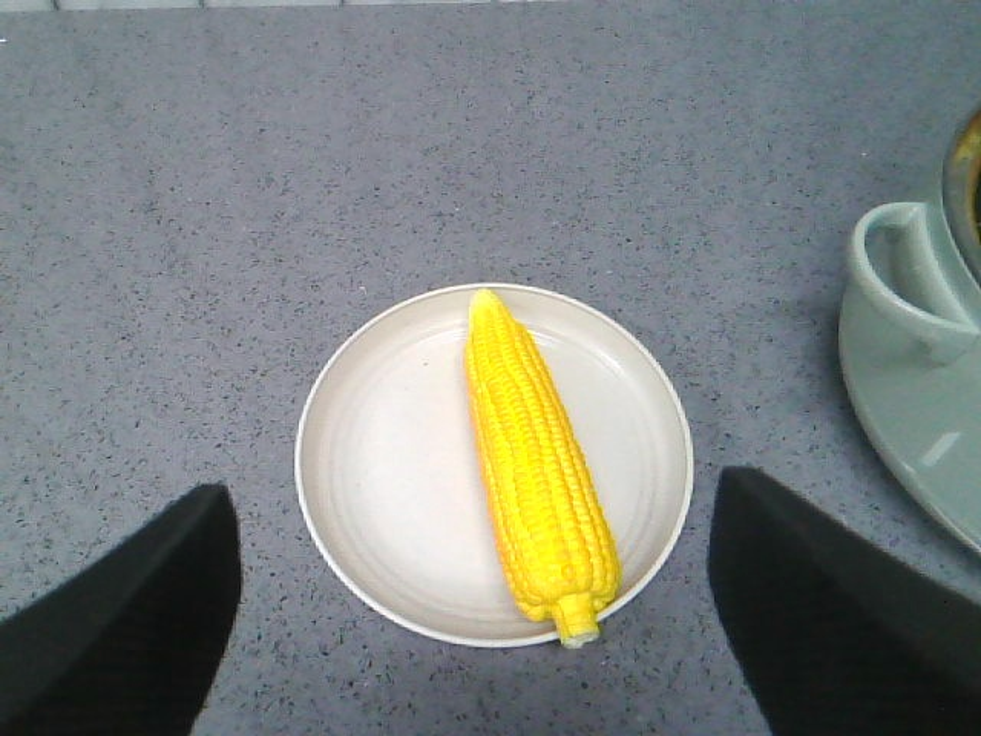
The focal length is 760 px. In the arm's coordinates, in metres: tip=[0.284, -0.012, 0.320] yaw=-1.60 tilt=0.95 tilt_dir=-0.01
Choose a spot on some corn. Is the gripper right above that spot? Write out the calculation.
Corn: at (557, 551)
Where the gripper would land: (475, 720)
Error right in the picture ≈ 0.034 m
Error up in the picture ≈ 0.056 m
Picture right, in the arm's axes = (cos(yaw), sin(yaw)) = (cos(-1.60), sin(-1.60)) = (-0.029, -1.000)
Picture up, in the arm's axes = (-sin(yaw), cos(yaw)) = (1.000, -0.029)
Move = error right × picture right + error up × picture up = 0.034 × (-0.029, -1.000) + 0.056 × (1.000, -0.029) = (0.055, -0.036) m
Goal = tip + move = (0.284, -0.012) + (0.055, -0.036) = (0.339, -0.048) m
Distance to move = √(0.055² + (-0.036)²) = 0.066 m
Lined up (within 0.02 m)? 0.066 ≥ 0.02, so no
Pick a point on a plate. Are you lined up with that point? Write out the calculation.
Plate: at (390, 486)
Where the gripper would land: (475, 720)
Error right in the picture ≈ -0.041 m
Error up in the picture ≈ 0.103 m
Picture right, in the arm's axes = (cos(yaw), sin(yaw)) = (cos(-1.60), sin(-1.60)) = (-0.029, -1.000)
Picture up, in the arm's axes = (-sin(yaw), cos(yaw)) = (1.000, -0.029)
Move = error right × picture right + error up × picture up = -0.041 × (-0.029, -1.000) + 0.103 × (1.000, -0.029) = (0.104, 0.038) m
Goal = tip + move = (0.284, -0.012) + (0.104, 0.038) = (0.388, 0.026) m
Distance to move = √(0.104² + 0.038²) = 0.111 m
Lined up (within 0.02 m)? 0.111 ≥ 0.02, so no
